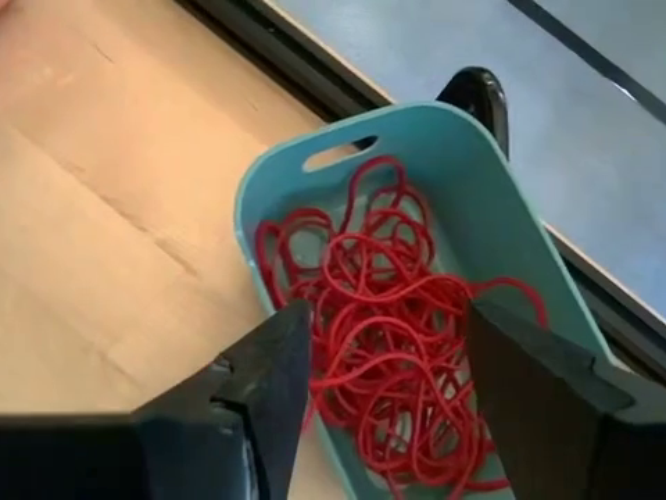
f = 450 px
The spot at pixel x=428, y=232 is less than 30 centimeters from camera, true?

Yes.

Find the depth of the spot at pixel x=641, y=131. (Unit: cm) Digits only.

136.0

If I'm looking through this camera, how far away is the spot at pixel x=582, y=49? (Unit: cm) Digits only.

141.2

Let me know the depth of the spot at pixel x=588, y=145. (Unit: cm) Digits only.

131.5

